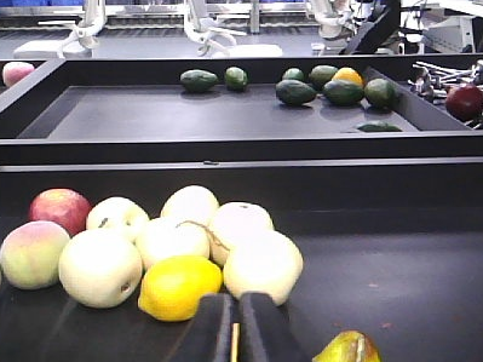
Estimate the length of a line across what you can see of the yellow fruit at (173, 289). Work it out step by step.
Actual size ≈ 8.1 cm
Opposite edges: (149, 314), (206, 258)
Apparent size = √((206 - 149)² + (314 - 258)²) = 80 px
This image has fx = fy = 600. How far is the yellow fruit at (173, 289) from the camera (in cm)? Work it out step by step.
Distance from the camera = focal length · actual size / apparent size = 600 · 8.1 / 80 = 60.8 cm
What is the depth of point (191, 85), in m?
1.531
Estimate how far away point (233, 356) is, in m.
0.104
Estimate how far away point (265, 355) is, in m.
0.091
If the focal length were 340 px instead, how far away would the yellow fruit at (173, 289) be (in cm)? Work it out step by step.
Distance from the camera = focal length · actual size / apparent size = 340 · 8.1 / 80 = 34.4 cm
